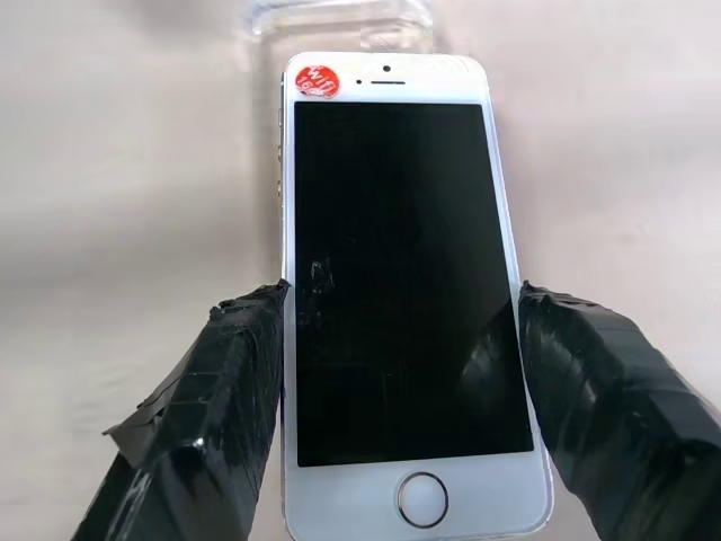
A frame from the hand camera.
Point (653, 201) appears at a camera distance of 0.126 m.
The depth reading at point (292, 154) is 0.115 m.
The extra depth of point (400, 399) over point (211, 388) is 0.034 m.
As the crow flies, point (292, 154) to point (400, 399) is 0.066 m.
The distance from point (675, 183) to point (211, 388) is 0.138 m.
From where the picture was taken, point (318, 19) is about 0.141 m away.
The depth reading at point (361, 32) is 0.140 m.
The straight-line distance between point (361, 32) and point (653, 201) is 0.101 m.
